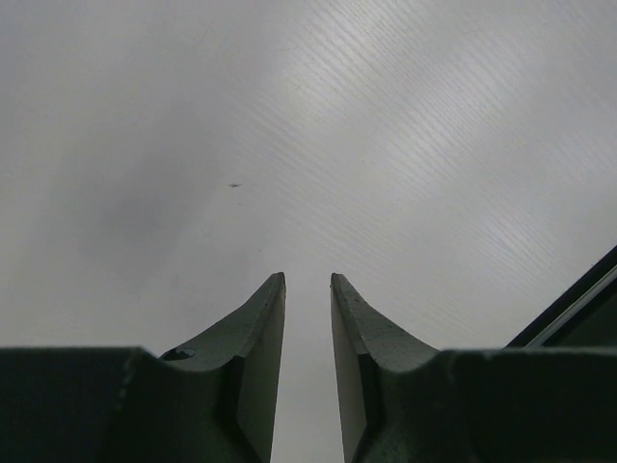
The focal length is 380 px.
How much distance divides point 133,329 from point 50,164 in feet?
0.43

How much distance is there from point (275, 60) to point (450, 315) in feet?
0.77

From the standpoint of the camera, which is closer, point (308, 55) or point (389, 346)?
point (389, 346)

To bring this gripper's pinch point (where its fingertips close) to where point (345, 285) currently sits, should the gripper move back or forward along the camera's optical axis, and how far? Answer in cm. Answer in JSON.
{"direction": "back", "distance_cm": 2.2}

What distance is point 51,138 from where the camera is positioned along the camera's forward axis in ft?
0.76

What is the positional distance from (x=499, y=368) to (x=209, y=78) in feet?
0.77

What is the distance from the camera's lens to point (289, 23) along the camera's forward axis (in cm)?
21.9

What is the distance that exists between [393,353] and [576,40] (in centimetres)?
26.7

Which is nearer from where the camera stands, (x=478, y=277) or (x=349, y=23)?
(x=349, y=23)

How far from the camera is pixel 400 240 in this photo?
281 mm

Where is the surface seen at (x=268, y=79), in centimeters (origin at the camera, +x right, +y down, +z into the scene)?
(-2.6, -9.6, 23.0)

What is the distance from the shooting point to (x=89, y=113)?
0.750 feet

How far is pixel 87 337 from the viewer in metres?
0.29

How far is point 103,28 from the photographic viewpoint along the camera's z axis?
0.21 meters

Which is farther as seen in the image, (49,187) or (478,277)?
(478,277)

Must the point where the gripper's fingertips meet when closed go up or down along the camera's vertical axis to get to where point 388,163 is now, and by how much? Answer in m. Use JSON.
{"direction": "up", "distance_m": 0.068}

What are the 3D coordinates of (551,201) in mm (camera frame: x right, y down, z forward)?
(180, -27, 279)

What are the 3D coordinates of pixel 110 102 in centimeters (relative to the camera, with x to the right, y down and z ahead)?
(-12.1, -8.2, 22.7)

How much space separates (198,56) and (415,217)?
178mm

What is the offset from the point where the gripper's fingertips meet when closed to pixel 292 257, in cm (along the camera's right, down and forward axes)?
(-1.2, -0.3, 13.0)

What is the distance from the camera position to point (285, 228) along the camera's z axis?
0.27m

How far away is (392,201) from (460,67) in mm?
95

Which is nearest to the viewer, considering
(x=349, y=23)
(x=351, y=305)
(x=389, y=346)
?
(x=389, y=346)

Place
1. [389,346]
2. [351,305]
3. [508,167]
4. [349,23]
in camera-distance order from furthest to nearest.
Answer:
[508,167] > [349,23] > [351,305] > [389,346]

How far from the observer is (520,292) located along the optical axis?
1.015 ft

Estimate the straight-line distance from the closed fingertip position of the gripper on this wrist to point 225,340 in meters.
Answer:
0.07

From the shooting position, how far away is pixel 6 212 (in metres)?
0.25
